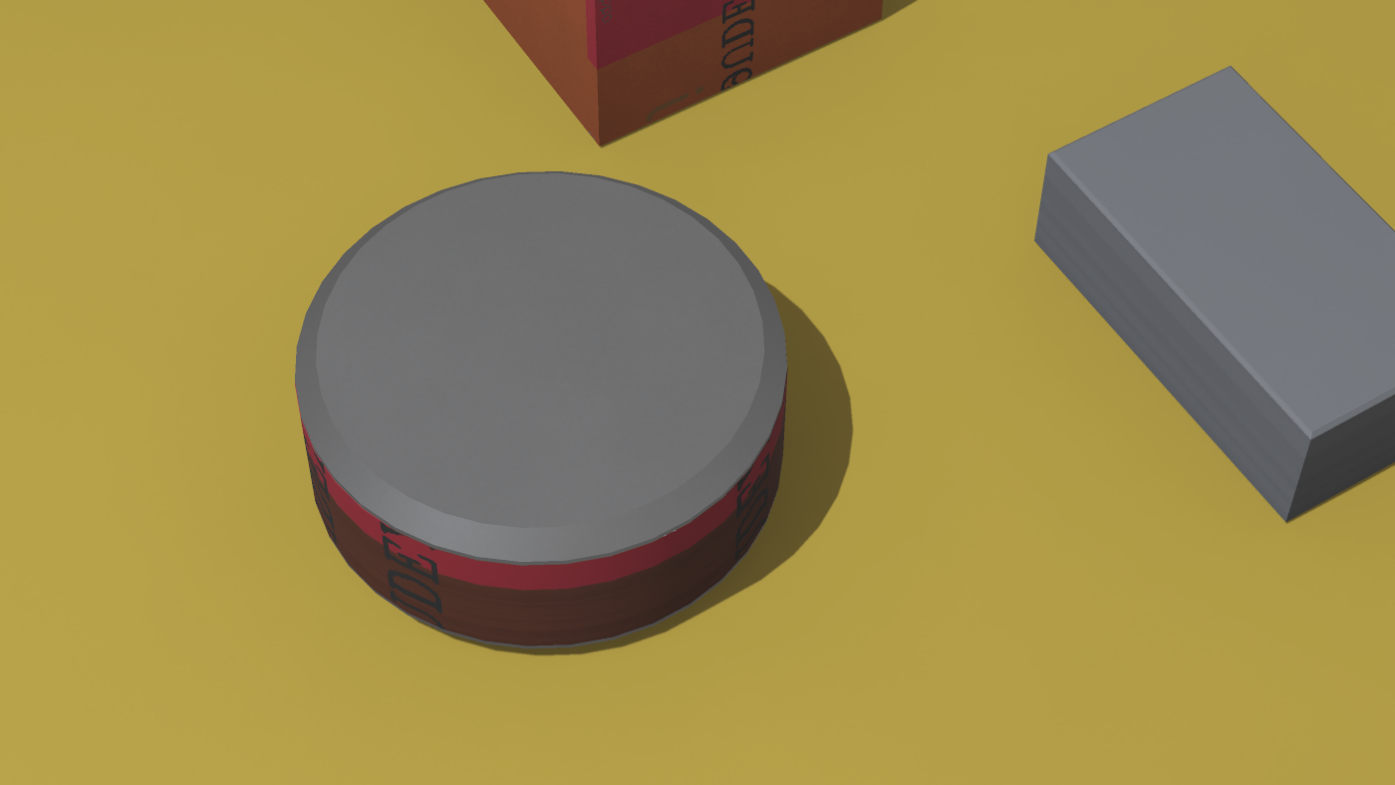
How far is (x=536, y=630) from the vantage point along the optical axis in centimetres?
48.8

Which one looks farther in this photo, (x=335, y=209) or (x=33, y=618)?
(x=335, y=209)

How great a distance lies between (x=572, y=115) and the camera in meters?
0.57

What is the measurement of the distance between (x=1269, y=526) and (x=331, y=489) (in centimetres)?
16.7

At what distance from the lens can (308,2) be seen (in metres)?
0.59

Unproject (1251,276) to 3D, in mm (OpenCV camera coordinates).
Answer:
(99, -21, 514)

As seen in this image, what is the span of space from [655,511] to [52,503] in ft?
0.38

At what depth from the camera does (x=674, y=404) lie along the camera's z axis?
19.12 inches

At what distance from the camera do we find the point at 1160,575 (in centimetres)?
50.7

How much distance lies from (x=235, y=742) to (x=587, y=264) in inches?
4.02

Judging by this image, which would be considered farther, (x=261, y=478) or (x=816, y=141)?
(x=816, y=141)

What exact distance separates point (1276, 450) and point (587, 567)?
0.12 metres

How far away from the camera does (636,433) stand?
1.581 ft

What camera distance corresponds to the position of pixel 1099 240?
1.736 ft

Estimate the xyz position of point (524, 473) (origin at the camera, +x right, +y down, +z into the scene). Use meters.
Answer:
(-0.029, 0.013, 0.477)

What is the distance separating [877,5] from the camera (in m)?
0.58

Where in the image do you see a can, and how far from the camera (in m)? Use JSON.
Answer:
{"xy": [543, 407], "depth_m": 0.485}
